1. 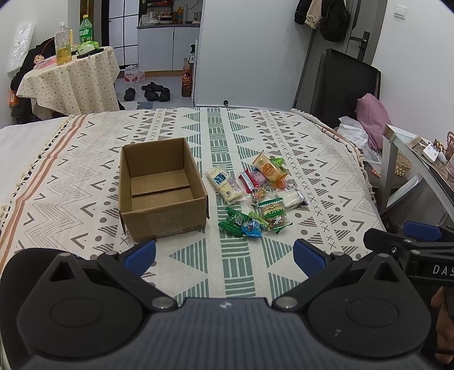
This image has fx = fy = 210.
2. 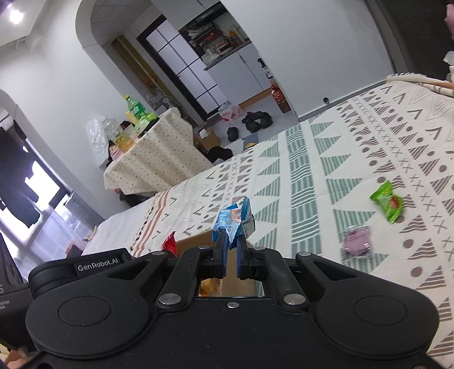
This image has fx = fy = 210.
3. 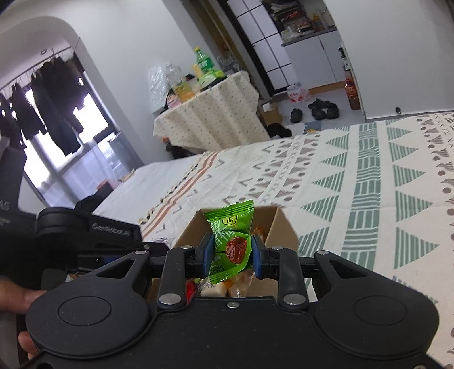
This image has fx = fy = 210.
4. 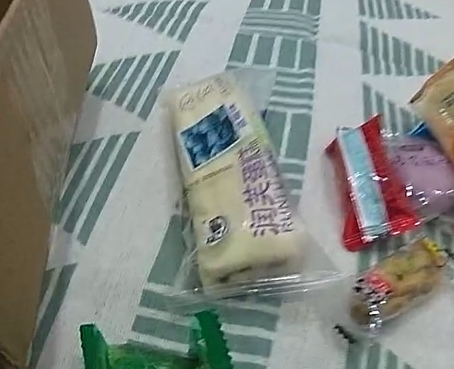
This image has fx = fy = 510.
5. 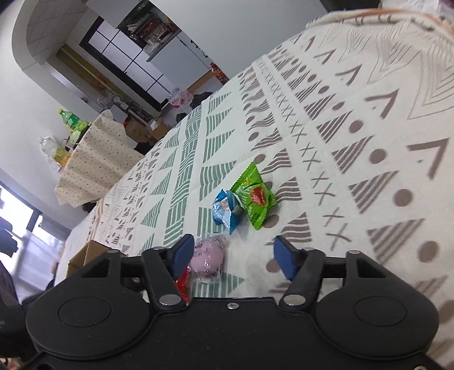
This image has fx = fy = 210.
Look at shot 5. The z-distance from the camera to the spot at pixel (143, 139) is 205.2 cm.
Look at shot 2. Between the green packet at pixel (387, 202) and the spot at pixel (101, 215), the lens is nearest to the green packet at pixel (387, 202).
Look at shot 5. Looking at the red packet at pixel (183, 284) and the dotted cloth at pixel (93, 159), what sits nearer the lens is the red packet.
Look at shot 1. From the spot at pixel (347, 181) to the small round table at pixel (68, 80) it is 123.6 cm.
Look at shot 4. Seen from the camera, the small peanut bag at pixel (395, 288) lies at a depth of 18.5 cm.
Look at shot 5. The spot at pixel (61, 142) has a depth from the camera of 152.3 cm.
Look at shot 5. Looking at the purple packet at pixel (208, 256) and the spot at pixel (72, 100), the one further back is the spot at pixel (72, 100).
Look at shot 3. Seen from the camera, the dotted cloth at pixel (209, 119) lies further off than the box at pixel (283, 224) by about 70.2 cm.
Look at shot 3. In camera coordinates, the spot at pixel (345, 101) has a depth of 183.5 cm.
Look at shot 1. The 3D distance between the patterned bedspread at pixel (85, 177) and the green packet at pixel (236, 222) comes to 43.3 cm.
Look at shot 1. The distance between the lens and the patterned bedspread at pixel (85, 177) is 49.9 cm.
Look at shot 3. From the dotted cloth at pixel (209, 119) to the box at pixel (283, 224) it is 81.2 cm.
